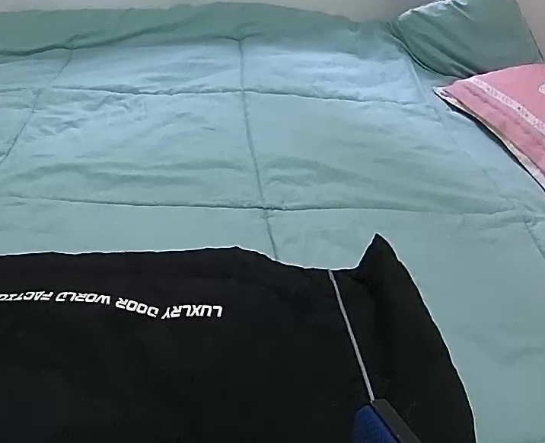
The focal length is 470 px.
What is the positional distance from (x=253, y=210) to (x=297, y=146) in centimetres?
18.4

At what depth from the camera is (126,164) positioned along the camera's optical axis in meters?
0.624

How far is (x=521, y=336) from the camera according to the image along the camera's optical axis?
48.6 centimetres

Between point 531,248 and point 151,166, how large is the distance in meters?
0.550

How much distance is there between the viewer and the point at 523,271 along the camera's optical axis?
0.571 metres

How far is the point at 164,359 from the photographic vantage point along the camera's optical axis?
27.3 cm

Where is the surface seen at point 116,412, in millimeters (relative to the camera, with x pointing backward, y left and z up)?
(-239, 85, -107)

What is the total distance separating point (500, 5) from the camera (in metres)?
0.933

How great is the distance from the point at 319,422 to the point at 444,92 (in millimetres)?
871

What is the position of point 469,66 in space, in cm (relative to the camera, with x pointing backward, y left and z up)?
(-99.7, -47.3, 36.2)

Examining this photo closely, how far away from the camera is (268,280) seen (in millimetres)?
351

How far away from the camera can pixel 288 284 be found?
1.164ft

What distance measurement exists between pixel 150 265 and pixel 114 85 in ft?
1.966

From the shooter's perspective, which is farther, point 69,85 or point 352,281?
point 69,85

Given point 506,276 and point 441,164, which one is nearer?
point 506,276

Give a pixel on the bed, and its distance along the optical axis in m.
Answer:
(135,120), 0.727 m

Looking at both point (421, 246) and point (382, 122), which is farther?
point (382, 122)

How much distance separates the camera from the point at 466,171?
2.398 ft
